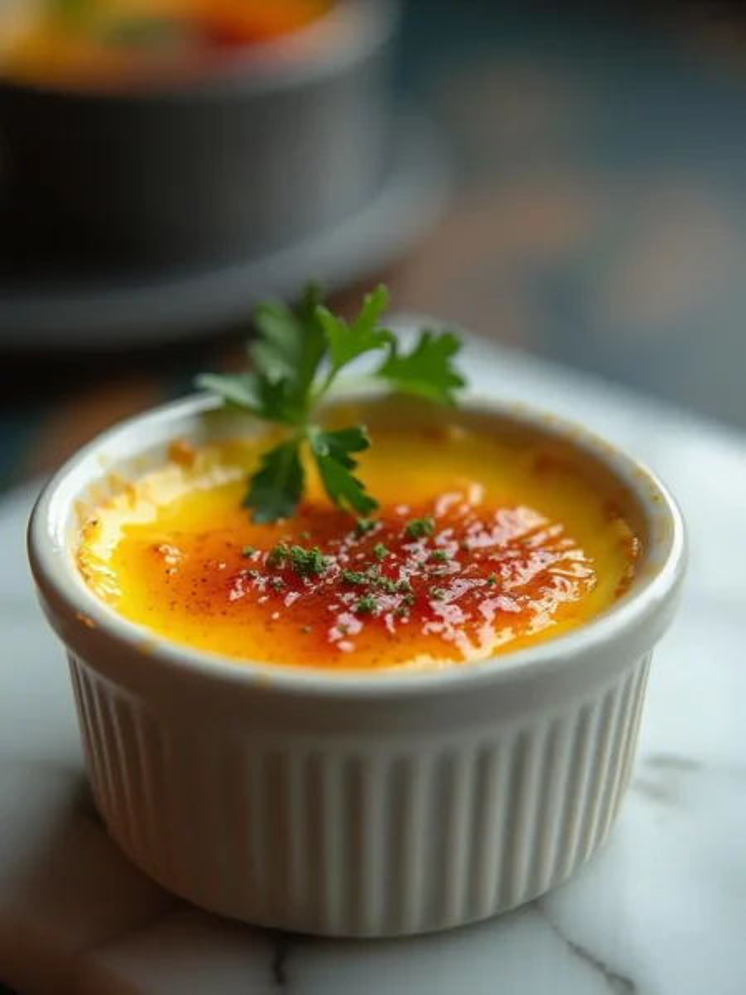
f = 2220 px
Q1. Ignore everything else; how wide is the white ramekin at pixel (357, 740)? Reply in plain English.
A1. Somewhere near 2.8 in.

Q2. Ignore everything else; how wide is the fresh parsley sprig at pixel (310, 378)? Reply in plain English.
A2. Somewhere near 1.5 in.

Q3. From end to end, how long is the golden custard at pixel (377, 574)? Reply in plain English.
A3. I'd guess 3.1 in.

